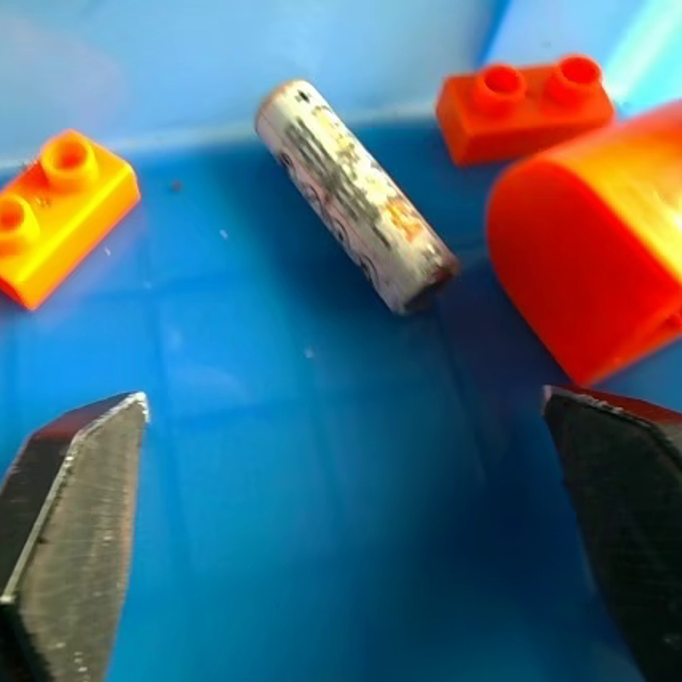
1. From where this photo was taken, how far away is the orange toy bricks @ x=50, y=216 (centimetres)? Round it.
around 11 centimetres
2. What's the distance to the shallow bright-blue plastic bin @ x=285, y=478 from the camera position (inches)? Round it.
around 4 inches
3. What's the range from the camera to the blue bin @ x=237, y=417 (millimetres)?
around 109 millimetres
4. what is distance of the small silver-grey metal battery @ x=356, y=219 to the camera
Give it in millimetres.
around 112 millimetres
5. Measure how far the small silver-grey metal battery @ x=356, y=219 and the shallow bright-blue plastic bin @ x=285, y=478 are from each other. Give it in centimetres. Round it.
around 5 centimetres
